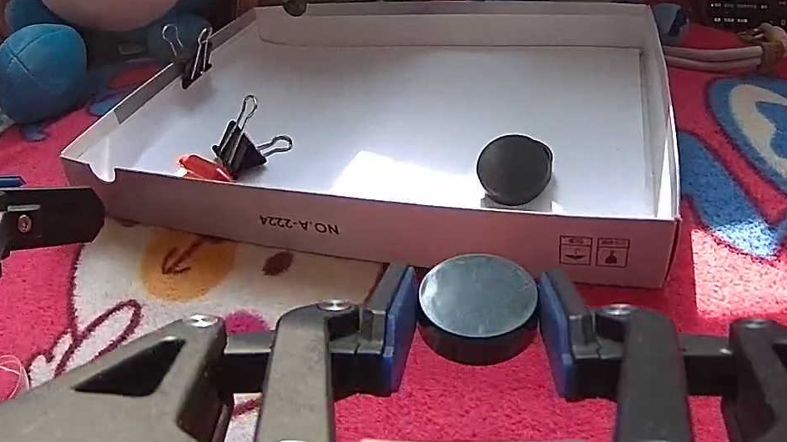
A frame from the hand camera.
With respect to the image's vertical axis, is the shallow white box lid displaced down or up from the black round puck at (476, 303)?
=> up
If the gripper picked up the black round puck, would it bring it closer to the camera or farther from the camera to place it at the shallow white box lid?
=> farther
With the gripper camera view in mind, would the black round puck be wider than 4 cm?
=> No
